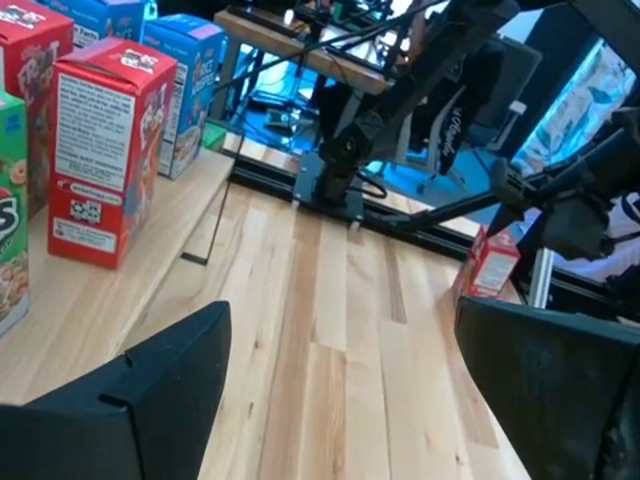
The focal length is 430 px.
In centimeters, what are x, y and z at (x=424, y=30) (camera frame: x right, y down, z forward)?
(14.3, -28.8, 59.6)

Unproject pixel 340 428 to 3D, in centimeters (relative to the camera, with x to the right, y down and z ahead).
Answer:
(2.0, 18.3, 41.6)

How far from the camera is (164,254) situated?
0.301 m

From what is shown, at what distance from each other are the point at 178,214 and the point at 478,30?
43.4cm

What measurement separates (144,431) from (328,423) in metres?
0.386

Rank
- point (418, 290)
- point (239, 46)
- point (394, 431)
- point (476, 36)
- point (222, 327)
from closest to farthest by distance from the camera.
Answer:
point (222, 327)
point (394, 431)
point (476, 36)
point (418, 290)
point (239, 46)

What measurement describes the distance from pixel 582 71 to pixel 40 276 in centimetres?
440.5

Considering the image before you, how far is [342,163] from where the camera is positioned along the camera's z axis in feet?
2.279

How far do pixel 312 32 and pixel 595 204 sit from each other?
5.872 ft

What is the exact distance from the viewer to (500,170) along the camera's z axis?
535 mm

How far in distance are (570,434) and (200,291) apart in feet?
1.522

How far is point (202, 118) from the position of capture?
0.397 m

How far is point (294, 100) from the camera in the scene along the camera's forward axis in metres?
3.207

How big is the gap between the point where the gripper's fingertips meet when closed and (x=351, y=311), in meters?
0.464

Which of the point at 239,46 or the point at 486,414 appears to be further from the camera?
the point at 239,46

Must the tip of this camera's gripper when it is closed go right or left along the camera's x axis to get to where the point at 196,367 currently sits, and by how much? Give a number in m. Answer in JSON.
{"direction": "left", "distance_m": 0.029}

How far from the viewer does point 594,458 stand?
2.54 inches

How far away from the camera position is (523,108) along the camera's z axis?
3.717 m

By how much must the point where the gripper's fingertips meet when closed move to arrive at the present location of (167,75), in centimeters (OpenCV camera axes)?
(-9.5, -11.6, 13.9)

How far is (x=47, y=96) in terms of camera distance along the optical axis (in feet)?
0.828

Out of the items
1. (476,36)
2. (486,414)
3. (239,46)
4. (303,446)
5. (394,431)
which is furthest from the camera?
(239,46)

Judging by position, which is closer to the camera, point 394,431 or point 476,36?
point 394,431

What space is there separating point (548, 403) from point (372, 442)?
1.254 feet

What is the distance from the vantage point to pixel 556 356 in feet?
0.234

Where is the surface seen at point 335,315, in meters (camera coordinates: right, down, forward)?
(0.019, 0.096, 0.549)

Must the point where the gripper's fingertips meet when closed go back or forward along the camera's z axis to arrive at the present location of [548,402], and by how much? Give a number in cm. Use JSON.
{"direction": "back", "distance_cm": 3.6}

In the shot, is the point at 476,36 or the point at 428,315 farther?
the point at 428,315
